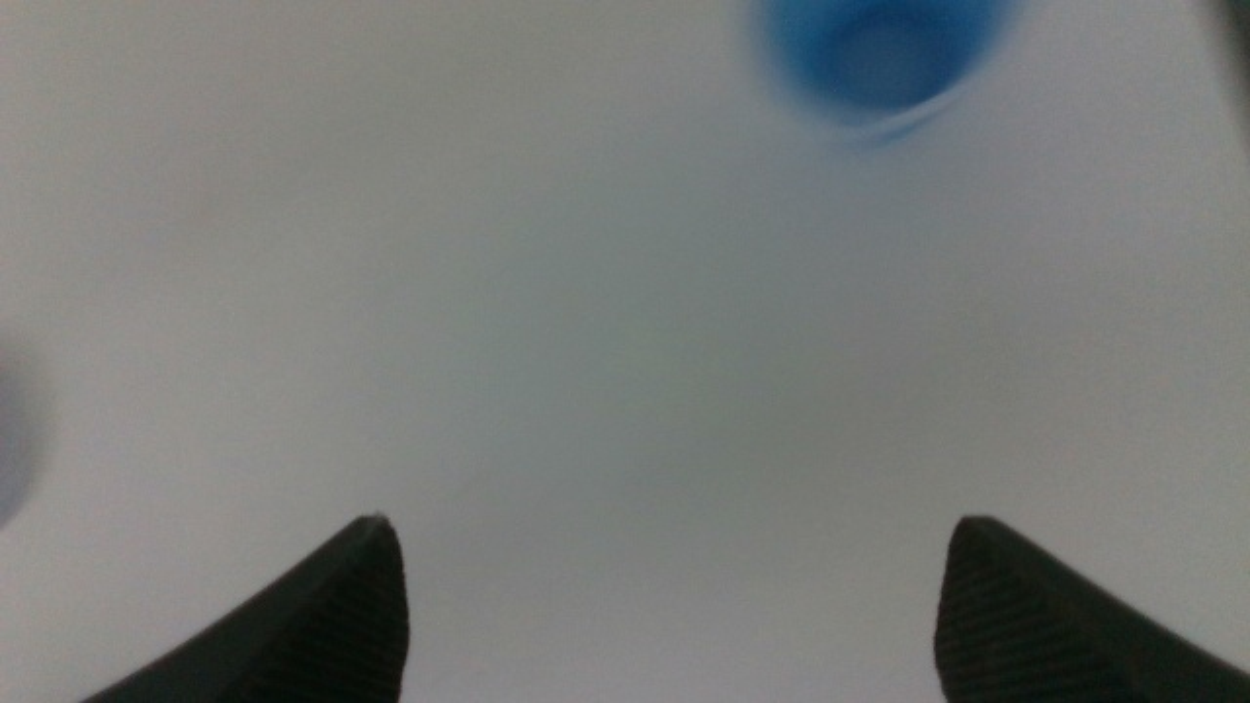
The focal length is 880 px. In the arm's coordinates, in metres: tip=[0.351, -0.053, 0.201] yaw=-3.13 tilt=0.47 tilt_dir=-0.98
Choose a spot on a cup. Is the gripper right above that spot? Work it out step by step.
Cup: pixel (881, 55)
Going straight down, the gripper lands at: (798, 468)
Gap right in the image ≈ 0.031 m
Gap up in the image ≈ 0.145 m
Image right, in the arm's axes = (cos(yaw), sin(yaw)) = (cos(-3.13), sin(-3.13)) = (-1.000, -0.012)
Image up, in the arm's axes = (-sin(yaw), cos(yaw)) = (0.012, -1.000)
Move = gap right * image right + gap up * image up = 0.031 * (-1.000, -0.012) + 0.145 * (0.012, -1.000) = (-0.029, -0.145) m
Goal = tip + move = (0.351, -0.053) + (-0.029, -0.145) = (0.322, -0.198) m
Length of the move = sqrt((-0.029)^2 + (-0.145)^2) = 0.148 m
Lined up (within 0.02 m)? 0.148 >= 0.02, so no
